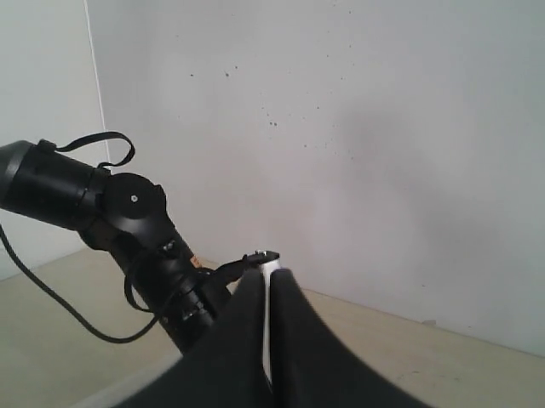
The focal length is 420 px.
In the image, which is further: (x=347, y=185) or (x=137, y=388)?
(x=347, y=185)

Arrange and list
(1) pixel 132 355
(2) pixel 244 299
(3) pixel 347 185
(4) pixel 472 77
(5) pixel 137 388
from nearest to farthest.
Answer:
(2) pixel 244 299
(5) pixel 137 388
(4) pixel 472 77
(1) pixel 132 355
(3) pixel 347 185

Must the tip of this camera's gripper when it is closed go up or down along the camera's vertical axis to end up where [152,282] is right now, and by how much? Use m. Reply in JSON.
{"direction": "down", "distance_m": 0.058}

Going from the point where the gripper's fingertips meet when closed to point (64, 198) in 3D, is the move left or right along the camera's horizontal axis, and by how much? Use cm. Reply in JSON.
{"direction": "left", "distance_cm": 18.3}

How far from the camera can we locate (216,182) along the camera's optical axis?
0.923 m

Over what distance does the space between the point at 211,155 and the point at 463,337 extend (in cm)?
58.2

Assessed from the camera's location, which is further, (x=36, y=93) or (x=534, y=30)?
(x=36, y=93)

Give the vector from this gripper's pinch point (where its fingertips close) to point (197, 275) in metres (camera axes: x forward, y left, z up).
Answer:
(0.287, 0.070, -0.055)

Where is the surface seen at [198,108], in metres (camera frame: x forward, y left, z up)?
(0.894, 0.154, 0.167)

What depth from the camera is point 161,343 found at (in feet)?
2.222

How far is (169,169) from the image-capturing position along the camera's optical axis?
3.312ft

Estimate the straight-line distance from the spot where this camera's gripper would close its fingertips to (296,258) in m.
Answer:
0.734

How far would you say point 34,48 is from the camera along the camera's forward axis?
0.902 m

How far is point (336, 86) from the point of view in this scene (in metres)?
0.694

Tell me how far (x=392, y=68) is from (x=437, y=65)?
0.064m

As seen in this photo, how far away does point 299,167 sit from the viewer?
780mm

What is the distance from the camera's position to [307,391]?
0.062m

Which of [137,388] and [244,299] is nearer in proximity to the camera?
[244,299]

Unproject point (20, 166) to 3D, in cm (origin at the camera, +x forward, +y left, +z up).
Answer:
(35.8, 21.2, 1.7)

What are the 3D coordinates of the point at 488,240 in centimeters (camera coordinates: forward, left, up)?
(61.5, -31.5, -7.8)

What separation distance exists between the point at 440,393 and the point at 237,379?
1.922ft

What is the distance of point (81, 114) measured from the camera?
101.3cm

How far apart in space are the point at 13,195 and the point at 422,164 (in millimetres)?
533

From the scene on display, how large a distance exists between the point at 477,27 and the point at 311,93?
26.7 centimetres

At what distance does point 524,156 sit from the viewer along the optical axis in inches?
21.99

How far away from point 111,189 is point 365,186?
1.453 feet

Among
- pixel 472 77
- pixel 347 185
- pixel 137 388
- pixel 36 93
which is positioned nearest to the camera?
pixel 137 388
